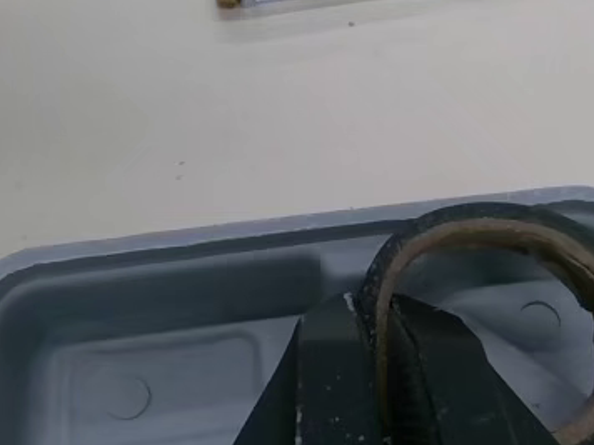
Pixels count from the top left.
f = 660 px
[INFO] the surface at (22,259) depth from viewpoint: 0.106 m
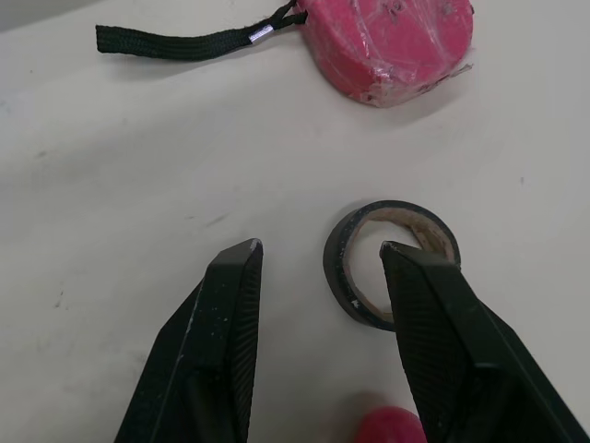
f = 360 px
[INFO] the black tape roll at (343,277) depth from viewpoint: 0.106 m
